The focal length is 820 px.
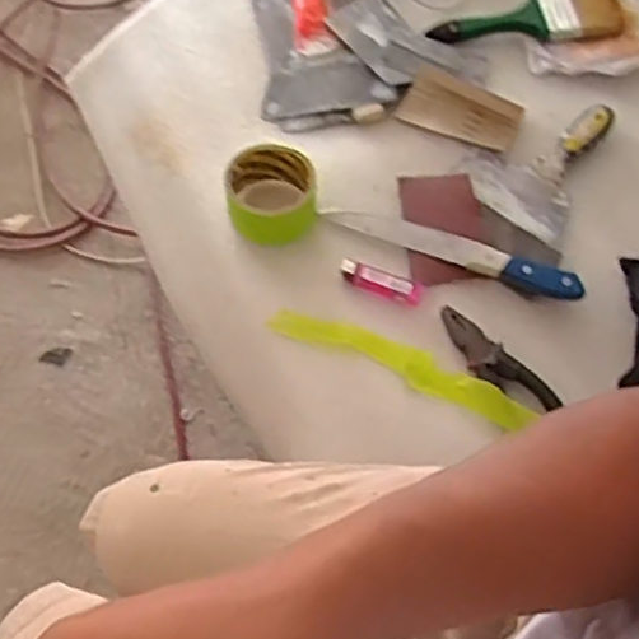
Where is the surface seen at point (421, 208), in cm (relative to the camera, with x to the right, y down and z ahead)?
(10.3, -11.1, 81.5)

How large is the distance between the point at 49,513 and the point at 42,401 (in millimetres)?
181

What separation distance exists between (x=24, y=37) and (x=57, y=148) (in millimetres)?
335

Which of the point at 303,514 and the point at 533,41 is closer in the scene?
the point at 303,514

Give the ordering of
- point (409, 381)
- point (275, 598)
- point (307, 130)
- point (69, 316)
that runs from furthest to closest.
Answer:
point (69, 316)
point (307, 130)
point (409, 381)
point (275, 598)

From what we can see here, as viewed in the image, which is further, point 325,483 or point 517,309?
point 517,309

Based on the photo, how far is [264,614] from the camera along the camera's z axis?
0.278 metres

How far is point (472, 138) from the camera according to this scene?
0.868 m

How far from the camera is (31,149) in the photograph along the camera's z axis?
148.3 centimetres

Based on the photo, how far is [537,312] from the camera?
0.767 meters

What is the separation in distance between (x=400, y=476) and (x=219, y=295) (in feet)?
1.007

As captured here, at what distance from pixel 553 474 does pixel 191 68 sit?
2.302 feet

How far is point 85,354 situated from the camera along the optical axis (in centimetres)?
130.3

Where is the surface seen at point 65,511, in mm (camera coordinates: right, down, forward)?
(-359, 271, 1168)

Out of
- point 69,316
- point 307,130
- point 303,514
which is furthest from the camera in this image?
point 69,316

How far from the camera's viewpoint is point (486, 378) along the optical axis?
71.9 centimetres

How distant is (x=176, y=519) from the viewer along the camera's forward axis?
56.7 centimetres

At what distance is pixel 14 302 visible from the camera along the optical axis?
1.355 meters

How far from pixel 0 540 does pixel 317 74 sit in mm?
774

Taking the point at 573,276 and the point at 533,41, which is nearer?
the point at 573,276

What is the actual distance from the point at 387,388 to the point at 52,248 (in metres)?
0.873

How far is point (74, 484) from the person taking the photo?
1.189 meters

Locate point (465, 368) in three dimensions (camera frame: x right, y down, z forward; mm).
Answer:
(131, 44, 734)
